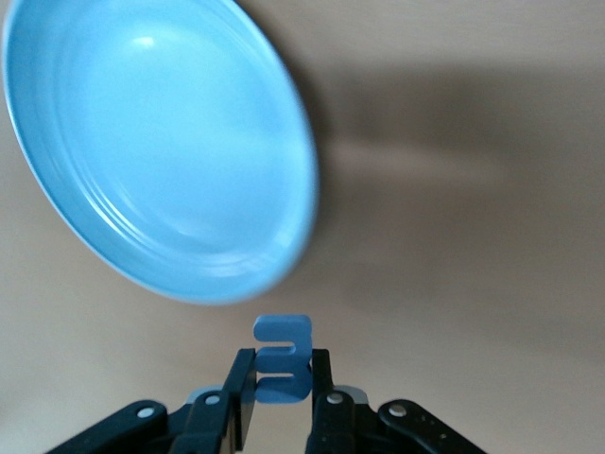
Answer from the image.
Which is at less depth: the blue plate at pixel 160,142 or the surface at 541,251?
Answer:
surface at 541,251
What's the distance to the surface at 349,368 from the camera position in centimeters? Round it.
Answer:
27
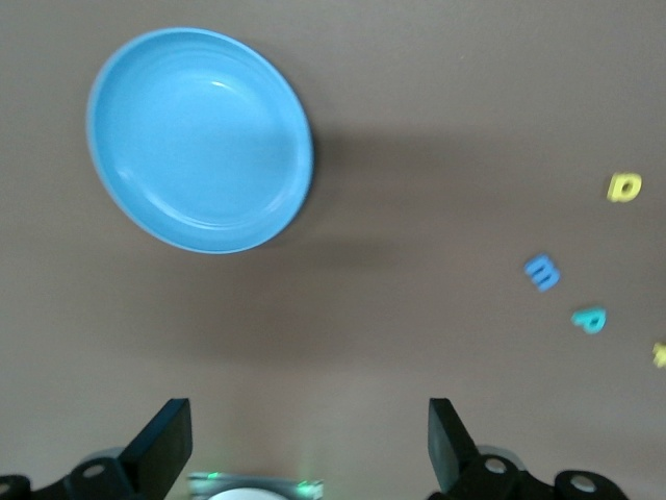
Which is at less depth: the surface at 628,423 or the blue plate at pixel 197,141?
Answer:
blue plate at pixel 197,141
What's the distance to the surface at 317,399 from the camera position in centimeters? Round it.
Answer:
51
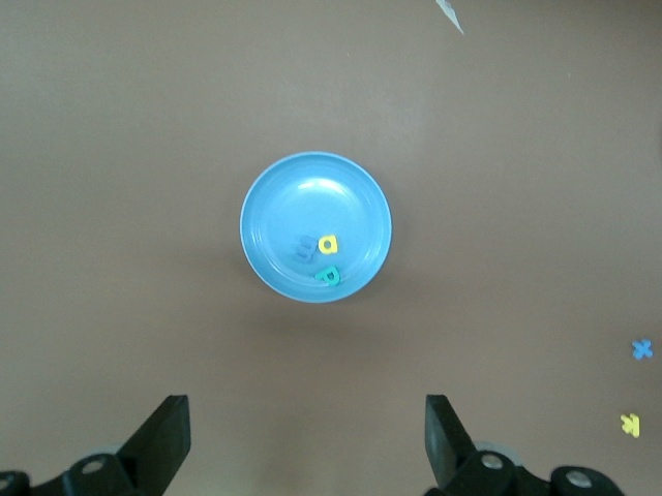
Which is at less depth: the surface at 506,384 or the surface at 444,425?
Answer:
surface at 444,425
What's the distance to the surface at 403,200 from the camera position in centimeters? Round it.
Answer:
54
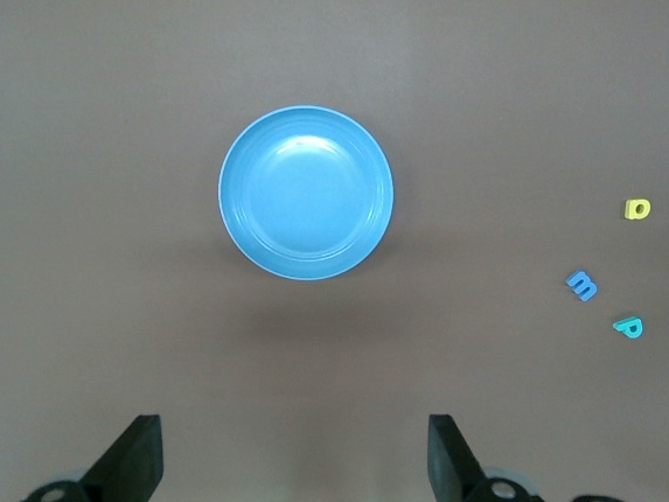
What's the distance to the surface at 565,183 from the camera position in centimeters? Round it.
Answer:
54
